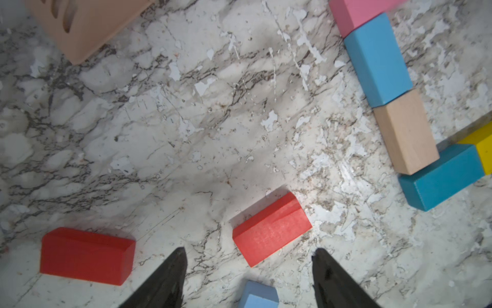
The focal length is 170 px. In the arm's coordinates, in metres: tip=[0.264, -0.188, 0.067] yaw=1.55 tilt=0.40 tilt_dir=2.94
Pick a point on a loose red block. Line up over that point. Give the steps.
Loose red block: pixel (272, 229)
Going straight down, the gripper lands at: (243, 212)
Gap right in the picture: about 0.022 m
Gap up in the picture: about -0.009 m
Picture right, in the arm's axes = (cos(yaw), sin(yaw)) = (cos(1.55), sin(1.55)) = (0.021, 1.000)
Picture up, in the arm's axes = (-sin(yaw), cos(yaw)) = (-1.000, 0.021)
Move = gap right * picture right + gap up * picture up = 0.022 * (0.021, 1.000) + (-0.009) * (-1.000, 0.021) = (0.009, 0.022) m
Target = tip + move = (0.264, -0.188) + (0.009, 0.022) = (0.273, -0.166) m
Distance to move = sqrt(0.009^2 + 0.022^2) = 0.024 m
Already lined up (within 0.02 m)? 0.024 >= 0.02, so no
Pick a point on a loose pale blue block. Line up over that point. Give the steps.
Loose pale blue block: pixel (258, 297)
Going straight down, the gripper lands at: (243, 212)
Gap right in the picture: about 0.011 m
Gap up in the picture: about -0.064 m
Picture right, in the arm's axes = (cos(yaw), sin(yaw)) = (cos(1.55), sin(1.55)) = (0.021, 1.000)
Picture up, in the arm's axes = (-sin(yaw), cos(yaw)) = (-1.000, 0.021)
Move = gap right * picture right + gap up * picture up = 0.011 * (0.021, 1.000) + (-0.064) * (-1.000, 0.021) = (0.064, 0.010) m
Target = tip + move = (0.264, -0.188) + (0.064, 0.010) = (0.328, -0.178) m
Distance to move = sqrt(0.064^2 + 0.010^2) = 0.065 m
Already lined up (within 0.02 m)? 0.065 >= 0.02, so no
